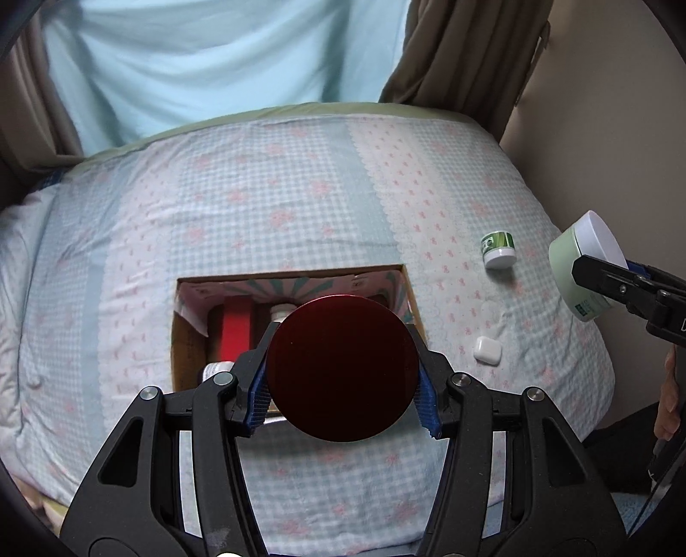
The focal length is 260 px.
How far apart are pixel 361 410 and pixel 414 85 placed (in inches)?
36.11

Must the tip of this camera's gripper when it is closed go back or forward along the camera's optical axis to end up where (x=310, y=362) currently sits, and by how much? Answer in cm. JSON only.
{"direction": "back", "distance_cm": 4.9}

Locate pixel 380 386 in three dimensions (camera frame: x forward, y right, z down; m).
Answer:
(0.081, 0.013, 0.042)

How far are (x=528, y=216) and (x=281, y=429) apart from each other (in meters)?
0.727

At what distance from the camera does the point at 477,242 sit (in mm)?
507

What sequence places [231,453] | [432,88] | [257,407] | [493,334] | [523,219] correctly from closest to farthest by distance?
1. [231,453]
2. [257,407]
3. [493,334]
4. [523,219]
5. [432,88]

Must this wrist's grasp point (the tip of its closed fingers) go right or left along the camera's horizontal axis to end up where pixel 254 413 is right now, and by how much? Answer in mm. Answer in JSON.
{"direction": "left", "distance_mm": 26}

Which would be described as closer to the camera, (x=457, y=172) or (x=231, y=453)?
(x=231, y=453)

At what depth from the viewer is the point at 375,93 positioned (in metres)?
0.888

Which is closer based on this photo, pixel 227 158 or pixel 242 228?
pixel 242 228

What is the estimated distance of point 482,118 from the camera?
0.814m

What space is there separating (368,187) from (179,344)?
45.5 centimetres

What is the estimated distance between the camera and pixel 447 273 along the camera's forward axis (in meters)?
0.468

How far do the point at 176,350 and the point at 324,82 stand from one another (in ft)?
3.198

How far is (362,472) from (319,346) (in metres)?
0.354

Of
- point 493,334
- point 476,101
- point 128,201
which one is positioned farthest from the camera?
point 476,101

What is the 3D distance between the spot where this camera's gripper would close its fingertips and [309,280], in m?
0.220

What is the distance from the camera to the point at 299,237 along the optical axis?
0.468m

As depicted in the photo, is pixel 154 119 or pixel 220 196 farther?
pixel 154 119

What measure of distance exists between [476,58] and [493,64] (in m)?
0.097

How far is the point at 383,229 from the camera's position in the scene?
0.495 meters

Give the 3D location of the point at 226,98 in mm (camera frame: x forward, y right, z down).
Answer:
(749, -419, -589)

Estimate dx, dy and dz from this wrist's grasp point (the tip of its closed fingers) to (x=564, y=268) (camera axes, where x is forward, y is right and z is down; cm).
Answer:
(0.0, 14.9, -3.1)

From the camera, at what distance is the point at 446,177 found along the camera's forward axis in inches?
23.03

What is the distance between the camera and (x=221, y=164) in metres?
0.537

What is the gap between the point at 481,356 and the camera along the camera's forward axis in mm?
387

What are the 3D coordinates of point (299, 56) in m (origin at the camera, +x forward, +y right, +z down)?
(0.693, -0.149, -0.705)
